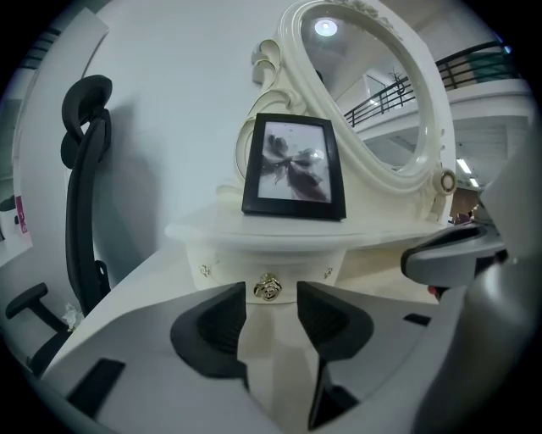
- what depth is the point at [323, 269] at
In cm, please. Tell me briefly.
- About 11.8 centimetres.
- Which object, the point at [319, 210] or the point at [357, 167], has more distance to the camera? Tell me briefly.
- The point at [357, 167] is farther.
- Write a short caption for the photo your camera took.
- A black-framed flower picture stands on a white vanity with an oval mirror.
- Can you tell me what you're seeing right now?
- I see a white dressing table with an ornate oval mirror and a framed picture on top, a black office chair to the left, and gripper fingers in the foreground.
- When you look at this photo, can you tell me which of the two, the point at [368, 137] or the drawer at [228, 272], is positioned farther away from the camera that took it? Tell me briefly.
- The point at [368, 137] lies farther out.
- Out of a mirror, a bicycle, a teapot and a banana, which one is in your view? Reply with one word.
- Mirror
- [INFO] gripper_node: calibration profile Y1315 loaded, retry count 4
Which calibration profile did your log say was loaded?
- The log says calibration profile Y1315 was loaded.
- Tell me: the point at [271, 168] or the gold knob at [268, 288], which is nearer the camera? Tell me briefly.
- The gold knob at [268, 288] sits closer.
